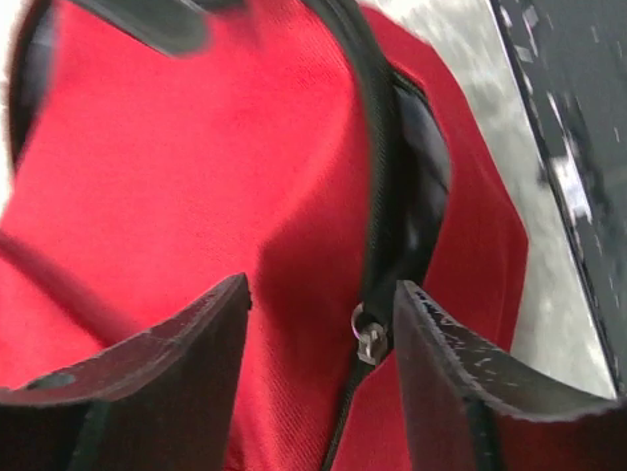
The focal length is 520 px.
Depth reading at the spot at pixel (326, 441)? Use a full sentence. The range from the camera to the spot at pixel (326, 441) is 16.1 centimetres.
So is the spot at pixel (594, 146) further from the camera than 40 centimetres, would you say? No.
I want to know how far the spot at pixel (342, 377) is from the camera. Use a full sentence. Judging by eye, the spot at pixel (342, 377) is 16.2 centimetres from the camera.
